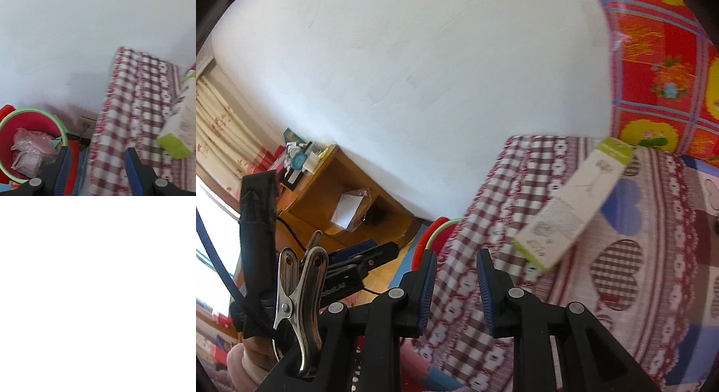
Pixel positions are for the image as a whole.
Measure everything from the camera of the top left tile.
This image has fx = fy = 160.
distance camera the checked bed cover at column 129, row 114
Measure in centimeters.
Around 26.4 centimeters.
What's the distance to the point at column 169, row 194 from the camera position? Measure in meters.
Around 0.064 meters.
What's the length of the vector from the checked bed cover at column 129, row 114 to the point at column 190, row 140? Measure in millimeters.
Around 108 millimeters.
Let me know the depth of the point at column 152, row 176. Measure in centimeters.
Around 8.1 centimeters.
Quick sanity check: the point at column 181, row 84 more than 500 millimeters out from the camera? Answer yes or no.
No.
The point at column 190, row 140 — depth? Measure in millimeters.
Around 214 millimeters.
